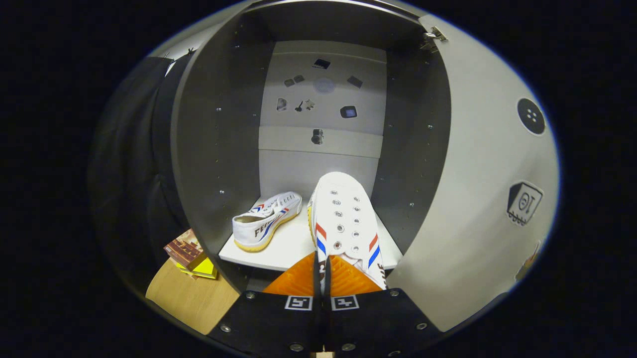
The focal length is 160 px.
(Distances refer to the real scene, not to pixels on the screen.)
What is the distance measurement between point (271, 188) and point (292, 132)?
202mm

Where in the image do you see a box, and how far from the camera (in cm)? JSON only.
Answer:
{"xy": [192, 254], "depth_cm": 37.5}

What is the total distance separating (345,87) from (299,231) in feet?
1.43

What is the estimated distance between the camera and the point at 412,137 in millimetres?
271

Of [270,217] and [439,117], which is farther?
[270,217]

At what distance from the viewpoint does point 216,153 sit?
0.23 metres

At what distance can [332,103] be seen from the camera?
1.261 ft

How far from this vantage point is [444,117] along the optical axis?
0.17m

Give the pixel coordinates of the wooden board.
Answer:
[189, 299]

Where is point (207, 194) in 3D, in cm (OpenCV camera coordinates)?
(-18.7, 1.7, 21.8)

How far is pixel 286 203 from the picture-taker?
37.3cm

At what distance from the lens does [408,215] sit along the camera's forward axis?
279 mm

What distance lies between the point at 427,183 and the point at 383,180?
18.4cm

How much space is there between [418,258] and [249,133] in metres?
0.45

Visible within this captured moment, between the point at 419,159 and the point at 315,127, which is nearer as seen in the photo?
the point at 419,159

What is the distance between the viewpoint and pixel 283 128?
1.342 feet

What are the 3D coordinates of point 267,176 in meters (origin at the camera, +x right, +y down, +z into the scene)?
(-0.161, -0.030, 0.466)

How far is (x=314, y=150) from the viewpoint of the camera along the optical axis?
436 millimetres

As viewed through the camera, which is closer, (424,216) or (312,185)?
(424,216)
